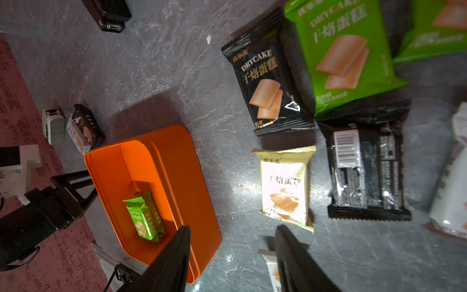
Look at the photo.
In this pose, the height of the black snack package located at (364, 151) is 0.6 inches.
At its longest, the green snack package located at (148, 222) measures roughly 3.6 inches.
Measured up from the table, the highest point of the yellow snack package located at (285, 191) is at 0.6 inches.
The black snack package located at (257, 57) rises 0.7 inches from the table.
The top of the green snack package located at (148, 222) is 1.3 inches above the table.
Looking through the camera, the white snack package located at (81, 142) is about 14.3 inches away.
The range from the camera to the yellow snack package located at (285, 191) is 6.1 inches.
